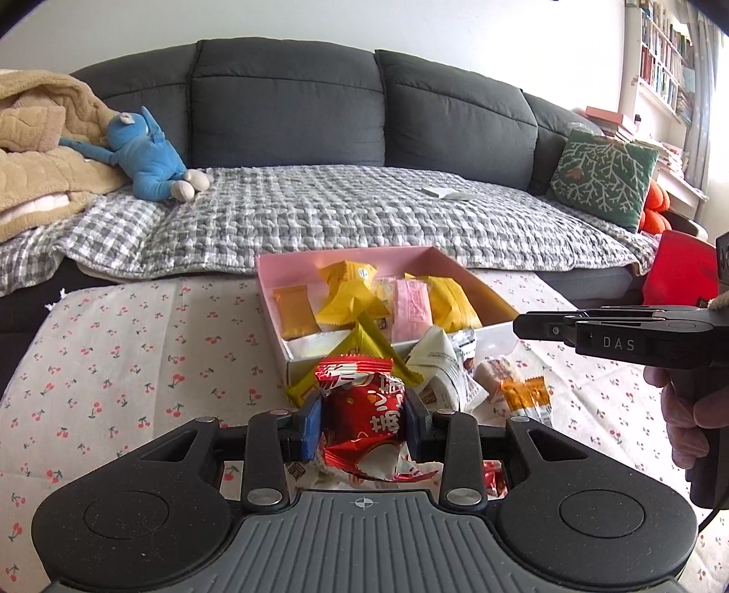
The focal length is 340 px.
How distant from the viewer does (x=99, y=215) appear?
41.0 centimetres

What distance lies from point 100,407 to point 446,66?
1.291m

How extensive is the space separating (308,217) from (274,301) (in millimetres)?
167

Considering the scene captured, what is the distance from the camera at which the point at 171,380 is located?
27.1 cm

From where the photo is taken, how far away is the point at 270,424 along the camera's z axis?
8.9 centimetres

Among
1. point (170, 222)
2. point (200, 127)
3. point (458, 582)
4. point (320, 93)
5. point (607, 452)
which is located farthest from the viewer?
point (320, 93)

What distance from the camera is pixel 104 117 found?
576mm

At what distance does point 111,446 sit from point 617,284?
1021 mm

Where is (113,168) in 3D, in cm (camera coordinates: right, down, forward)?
(-58.5, -34.2, 57.5)

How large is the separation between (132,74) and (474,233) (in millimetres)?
1046

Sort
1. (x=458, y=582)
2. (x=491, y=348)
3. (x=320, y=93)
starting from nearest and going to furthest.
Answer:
(x=458, y=582) → (x=491, y=348) → (x=320, y=93)

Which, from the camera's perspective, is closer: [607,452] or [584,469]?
[584,469]

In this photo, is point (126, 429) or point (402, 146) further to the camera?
point (402, 146)

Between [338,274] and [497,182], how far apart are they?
3.028 ft

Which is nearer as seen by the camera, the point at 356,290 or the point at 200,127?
the point at 356,290

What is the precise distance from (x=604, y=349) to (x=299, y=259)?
345mm

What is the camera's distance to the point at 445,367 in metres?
0.242

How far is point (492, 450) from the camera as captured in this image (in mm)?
91

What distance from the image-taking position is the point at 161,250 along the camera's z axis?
0.415 m

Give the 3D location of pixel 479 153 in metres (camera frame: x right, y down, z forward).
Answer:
(0.369, -0.524, 0.975)

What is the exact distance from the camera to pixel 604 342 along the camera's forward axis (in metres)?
0.145

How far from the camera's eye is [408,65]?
2.911 ft

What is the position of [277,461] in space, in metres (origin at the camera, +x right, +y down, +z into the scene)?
(-0.020, 0.034, 0.073)
